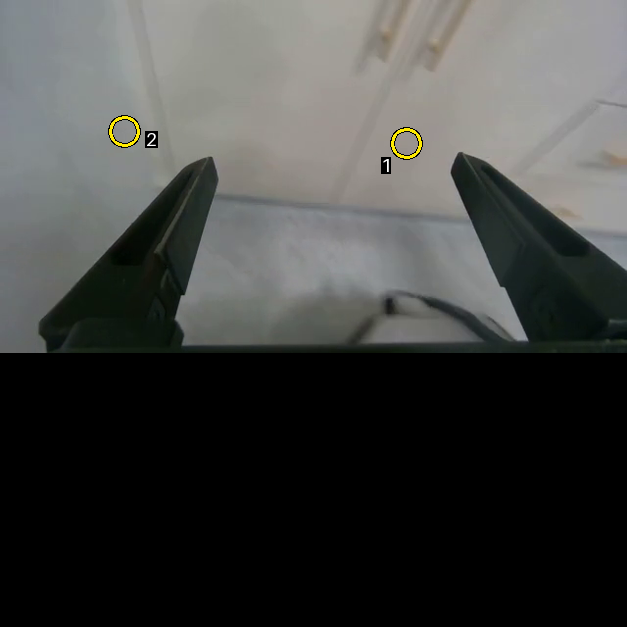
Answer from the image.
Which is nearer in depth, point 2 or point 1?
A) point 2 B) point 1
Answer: A
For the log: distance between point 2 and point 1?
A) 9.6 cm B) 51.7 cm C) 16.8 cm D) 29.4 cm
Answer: B
